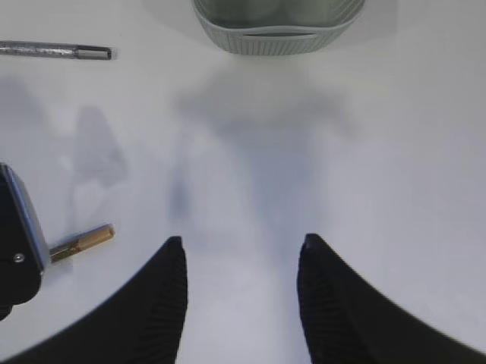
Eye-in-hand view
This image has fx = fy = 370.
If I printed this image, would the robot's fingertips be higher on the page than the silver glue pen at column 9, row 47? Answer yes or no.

No

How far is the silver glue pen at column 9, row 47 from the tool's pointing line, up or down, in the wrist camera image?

Up: 26 mm

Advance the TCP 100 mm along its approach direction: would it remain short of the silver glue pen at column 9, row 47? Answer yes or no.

Yes

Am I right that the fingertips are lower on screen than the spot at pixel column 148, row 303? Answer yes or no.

No

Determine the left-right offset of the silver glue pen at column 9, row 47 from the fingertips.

Left: 232 mm

